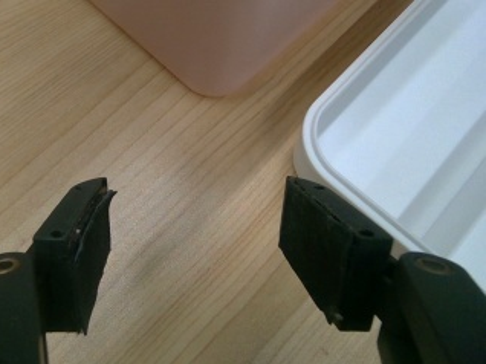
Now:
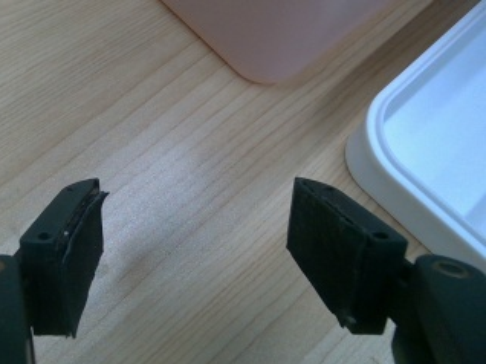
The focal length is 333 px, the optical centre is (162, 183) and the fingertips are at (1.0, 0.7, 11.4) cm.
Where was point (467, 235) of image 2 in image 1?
[401, 237]
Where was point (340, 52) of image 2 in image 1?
[286, 60]
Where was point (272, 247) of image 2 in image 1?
[229, 250]
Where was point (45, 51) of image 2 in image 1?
[7, 79]
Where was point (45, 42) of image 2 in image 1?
[7, 70]
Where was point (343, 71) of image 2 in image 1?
[290, 78]
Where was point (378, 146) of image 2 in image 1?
[313, 153]
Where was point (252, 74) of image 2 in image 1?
[203, 87]
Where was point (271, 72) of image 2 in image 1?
[220, 84]
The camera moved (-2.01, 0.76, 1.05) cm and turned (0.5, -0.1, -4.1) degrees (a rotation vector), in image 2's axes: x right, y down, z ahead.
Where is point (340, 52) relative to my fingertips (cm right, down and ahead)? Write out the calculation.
Same point in image 1: (286, 60)
Lens distortion: small
Without the rotation = (286, 60) rotated by (-0.5, 0.1, 4.1) degrees = (295, 72)
Parallax in x = 295 - 340 = -45 px
Pixels from centre = 295 - 162 = 133 px
Depth = (focal length · move right - pixels from centre · move ahead) / parallax = (333 · (-2.01) - 133 · 1.05) / (-45) = (-669.33 - 139.65) / (-45) = -808.98 / (-45) = 18.0 cm
Right of the camera = (x - centre x) · depth / focal length = (340 - 162) · 18.0 / 333 = 9.6 cm
Down from the camera = (y - centre y) · depth / focal length = (52 - 183) · 18.0 / 333 = -7.1 cm
Offset = (right, down, depth) - fingertips = (9.6, -7.1, 18.0) - (1.0, 0.7, 11.4) = (8.6, -7.8, 6.6) cm
Between the fingers? no
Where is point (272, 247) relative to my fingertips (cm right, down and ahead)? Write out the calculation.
Same point in image 1: (229, 250)
Lens distortion: small
Without the rotation = (229, 250) rotated by (-0.5, 0.1, 4.1) degrees = (225, 258)
Parallax in x = 225 - 272 = -47 px
Pixels from centre = 225 - 162 = 63 px
Depth = (focal length · move right - pixels from centre · move ahead) / parallax = (333 · (-2.01) - 63 · 1.05) / (-47) = (-669.33 - 66.15) / (-47) = -735.48 / (-47) = 15.6 cm
Right of the camera = (x - centre x) · depth / focal length = (272 - 162) · 15.6 / 333 = 5.2 cm
Down from the camera = (y - centre y) · depth / focal length = (247 - 183) · 15.6 / 333 = 3.0 cm
Offset = (right, down, depth) - fingertips = (5.2, 3.0, 15.6) - (1.0, 0.7, 11.4) = (4.2, 2.3, 4.2) cm
Between the fingers? no
